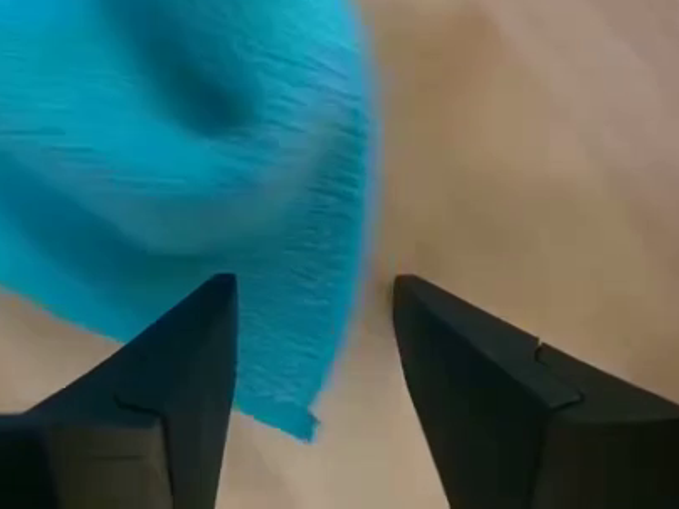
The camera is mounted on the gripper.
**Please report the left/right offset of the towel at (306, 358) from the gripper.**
Left 5 millimeters.

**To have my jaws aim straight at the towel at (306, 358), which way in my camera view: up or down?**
Down.

